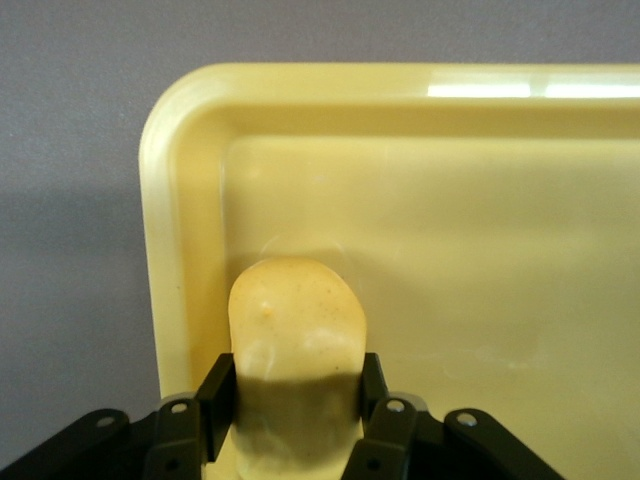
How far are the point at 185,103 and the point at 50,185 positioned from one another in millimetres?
82

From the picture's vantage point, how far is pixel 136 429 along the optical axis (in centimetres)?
11.2

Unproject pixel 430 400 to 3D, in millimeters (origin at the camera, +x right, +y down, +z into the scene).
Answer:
(54, 79, 195)

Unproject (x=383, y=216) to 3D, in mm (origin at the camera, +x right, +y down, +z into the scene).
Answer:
(27, -13, 176)

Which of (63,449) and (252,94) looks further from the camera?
(252,94)

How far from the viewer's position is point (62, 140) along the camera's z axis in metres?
0.18

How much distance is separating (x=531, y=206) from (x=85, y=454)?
0.19 m

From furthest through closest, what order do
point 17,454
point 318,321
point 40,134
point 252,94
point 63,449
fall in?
1. point 17,454
2. point 40,134
3. point 252,94
4. point 318,321
5. point 63,449

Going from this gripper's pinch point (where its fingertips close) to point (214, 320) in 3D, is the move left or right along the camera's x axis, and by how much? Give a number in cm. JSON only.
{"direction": "left", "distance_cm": 4.3}

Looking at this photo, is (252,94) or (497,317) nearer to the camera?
(252,94)

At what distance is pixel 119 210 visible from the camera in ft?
0.60

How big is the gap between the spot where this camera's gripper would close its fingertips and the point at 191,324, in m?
0.06

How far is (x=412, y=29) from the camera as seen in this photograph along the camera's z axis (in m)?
0.16

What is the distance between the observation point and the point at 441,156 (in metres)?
0.17

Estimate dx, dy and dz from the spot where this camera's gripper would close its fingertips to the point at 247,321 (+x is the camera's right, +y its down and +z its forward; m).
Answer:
(-0.015, -0.036, -0.033)

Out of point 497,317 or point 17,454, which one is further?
point 17,454

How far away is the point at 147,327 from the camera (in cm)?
19.7

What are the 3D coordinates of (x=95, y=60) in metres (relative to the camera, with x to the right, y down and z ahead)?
(-0.100, -0.081, 0.168)

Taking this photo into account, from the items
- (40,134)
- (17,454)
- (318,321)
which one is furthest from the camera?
(17,454)

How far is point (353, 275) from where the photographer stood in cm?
18.3

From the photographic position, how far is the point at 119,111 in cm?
17.4

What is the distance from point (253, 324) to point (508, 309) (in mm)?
124

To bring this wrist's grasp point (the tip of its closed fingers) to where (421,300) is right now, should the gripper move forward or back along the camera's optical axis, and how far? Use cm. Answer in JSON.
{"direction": "forward", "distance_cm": 2.0}

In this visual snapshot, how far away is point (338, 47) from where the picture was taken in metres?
0.16

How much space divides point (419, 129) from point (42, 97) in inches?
6.61

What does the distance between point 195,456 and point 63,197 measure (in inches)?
5.91

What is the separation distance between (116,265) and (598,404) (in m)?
0.25
